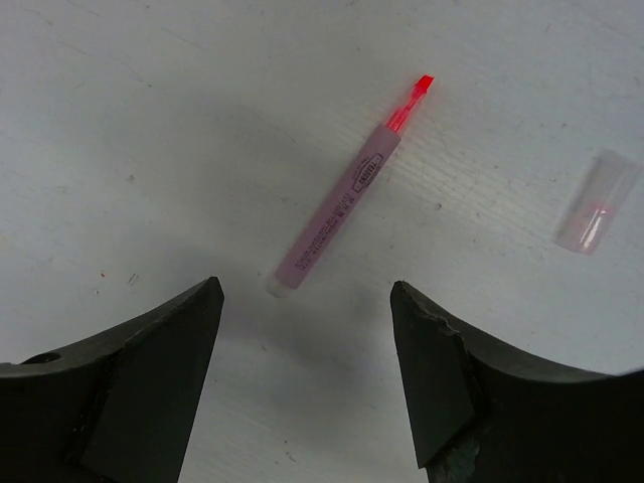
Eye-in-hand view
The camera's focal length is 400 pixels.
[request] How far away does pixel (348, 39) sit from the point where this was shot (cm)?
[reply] 15.6 centimeters
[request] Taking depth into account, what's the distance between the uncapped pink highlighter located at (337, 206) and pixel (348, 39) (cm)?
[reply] 6.7 centimeters
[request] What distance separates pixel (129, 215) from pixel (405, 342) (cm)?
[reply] 12.8 centimeters
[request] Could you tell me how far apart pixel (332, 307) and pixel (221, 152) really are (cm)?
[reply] 8.2 centimeters
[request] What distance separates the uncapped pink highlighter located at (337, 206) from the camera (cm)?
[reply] 16.0 centimeters
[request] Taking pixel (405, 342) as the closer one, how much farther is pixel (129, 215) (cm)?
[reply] 4.3 centimeters
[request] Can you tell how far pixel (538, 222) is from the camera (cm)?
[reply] 16.4 centimeters
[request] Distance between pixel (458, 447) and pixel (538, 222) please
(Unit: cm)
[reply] 11.7 centimeters
